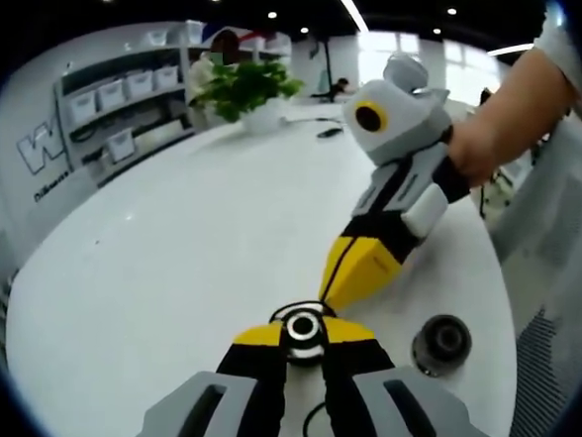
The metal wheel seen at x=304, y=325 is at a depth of 12.1 cm.
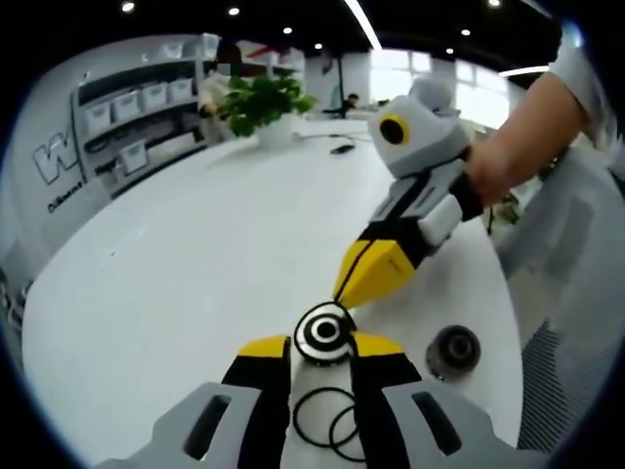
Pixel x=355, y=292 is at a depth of 12.1 cm.
